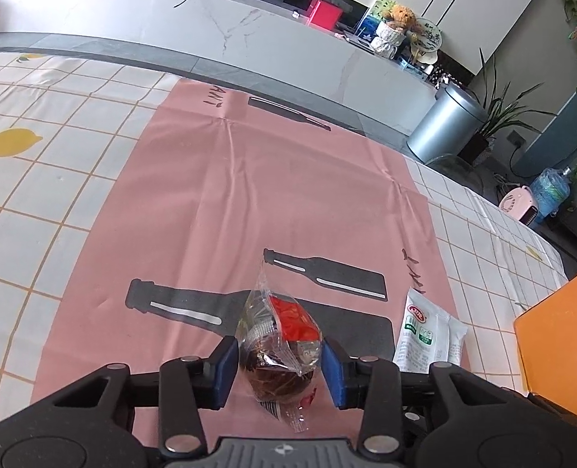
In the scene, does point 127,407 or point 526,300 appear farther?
point 526,300

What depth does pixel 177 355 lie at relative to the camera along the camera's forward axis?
15.8 centimetres

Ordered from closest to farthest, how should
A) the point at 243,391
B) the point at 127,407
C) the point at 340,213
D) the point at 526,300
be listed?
the point at 127,407
the point at 243,391
the point at 340,213
the point at 526,300

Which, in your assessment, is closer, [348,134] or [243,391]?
[243,391]

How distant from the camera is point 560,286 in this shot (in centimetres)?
45.6

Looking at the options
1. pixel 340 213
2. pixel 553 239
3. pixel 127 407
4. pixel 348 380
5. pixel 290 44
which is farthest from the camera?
pixel 553 239

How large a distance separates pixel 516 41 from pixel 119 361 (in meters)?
2.280

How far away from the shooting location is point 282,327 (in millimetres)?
138

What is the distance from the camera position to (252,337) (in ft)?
0.454

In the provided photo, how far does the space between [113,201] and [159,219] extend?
35mm

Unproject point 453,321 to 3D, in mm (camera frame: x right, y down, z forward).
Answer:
(142, 72, 258)

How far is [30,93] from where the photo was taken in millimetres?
235

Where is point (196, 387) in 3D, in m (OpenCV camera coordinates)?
(-0.028, 0.046, 0.092)

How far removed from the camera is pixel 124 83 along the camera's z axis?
29.4cm

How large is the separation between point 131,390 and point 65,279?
108mm

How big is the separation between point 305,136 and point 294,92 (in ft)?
4.059

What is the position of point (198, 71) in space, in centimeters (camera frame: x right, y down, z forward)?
(-36.7, -68.3, 125.2)

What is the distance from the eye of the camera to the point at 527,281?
0.389m

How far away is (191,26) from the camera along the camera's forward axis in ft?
4.046

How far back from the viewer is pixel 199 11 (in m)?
1.190

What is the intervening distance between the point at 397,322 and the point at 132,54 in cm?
145.4

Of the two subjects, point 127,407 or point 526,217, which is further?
point 526,217

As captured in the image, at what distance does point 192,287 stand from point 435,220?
280 millimetres
